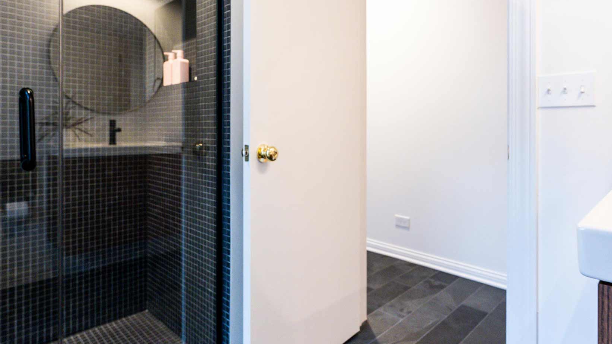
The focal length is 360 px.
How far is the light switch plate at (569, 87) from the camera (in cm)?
120.4
